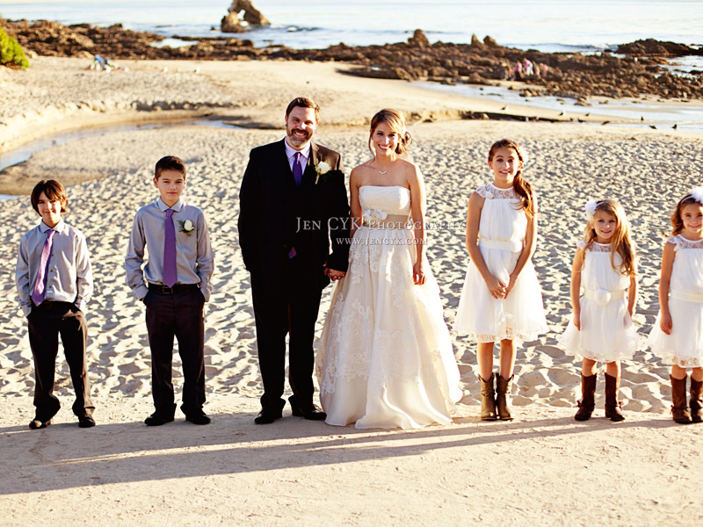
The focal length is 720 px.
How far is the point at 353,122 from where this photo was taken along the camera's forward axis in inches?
768

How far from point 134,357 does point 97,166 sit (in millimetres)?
9513

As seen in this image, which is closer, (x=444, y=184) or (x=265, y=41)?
(x=444, y=184)

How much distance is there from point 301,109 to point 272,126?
49.5ft

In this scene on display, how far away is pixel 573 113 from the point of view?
73.8 ft

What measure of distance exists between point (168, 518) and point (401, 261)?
2019 mm

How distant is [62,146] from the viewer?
1696 centimetres

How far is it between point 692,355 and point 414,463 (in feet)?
5.86

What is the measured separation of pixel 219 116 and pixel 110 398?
1682 cm

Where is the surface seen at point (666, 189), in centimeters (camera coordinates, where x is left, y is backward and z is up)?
(-510, -1154, 120)

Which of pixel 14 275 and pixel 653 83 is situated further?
pixel 653 83

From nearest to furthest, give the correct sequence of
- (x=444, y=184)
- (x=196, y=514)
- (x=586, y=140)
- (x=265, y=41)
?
(x=196, y=514) < (x=444, y=184) < (x=586, y=140) < (x=265, y=41)

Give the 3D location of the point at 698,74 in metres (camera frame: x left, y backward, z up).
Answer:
(-14.37, -29.54, 7.85)

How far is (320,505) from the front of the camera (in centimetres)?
344

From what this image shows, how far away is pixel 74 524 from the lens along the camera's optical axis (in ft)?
10.9

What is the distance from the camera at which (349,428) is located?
14.7ft

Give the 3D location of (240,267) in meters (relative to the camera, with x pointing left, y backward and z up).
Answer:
(1.32, -8.56, -0.05)

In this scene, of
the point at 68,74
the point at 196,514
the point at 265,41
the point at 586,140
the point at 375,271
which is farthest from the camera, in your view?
the point at 265,41

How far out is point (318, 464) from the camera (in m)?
3.91

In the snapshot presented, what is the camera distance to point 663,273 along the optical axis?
14.1 ft

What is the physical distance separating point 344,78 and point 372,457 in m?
30.9

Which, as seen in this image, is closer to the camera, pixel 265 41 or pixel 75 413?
pixel 75 413

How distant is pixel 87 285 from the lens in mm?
4521
